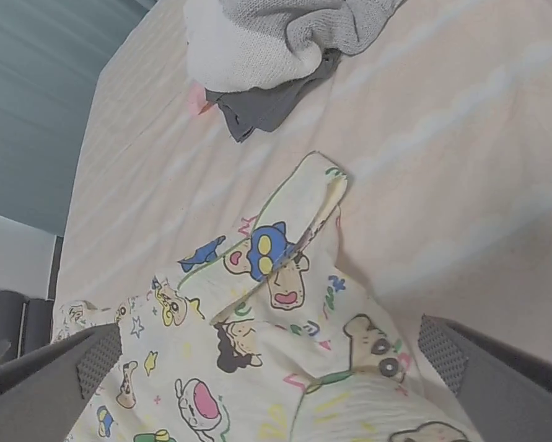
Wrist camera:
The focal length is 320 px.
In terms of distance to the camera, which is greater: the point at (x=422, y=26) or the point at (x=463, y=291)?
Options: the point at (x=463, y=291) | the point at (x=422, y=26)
the point at (x=422, y=26)
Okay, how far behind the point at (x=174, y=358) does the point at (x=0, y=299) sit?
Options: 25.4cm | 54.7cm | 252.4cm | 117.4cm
117.4cm
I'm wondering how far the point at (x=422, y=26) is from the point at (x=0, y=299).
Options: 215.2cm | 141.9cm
215.2cm
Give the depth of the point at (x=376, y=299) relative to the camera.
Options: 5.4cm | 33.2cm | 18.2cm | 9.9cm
18.2cm
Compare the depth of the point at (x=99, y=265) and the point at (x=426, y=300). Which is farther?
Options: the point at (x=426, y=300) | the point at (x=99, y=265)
the point at (x=99, y=265)
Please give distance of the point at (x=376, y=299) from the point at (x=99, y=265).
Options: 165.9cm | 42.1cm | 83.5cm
42.1cm
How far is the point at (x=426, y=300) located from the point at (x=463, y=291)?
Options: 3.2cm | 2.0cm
2.0cm
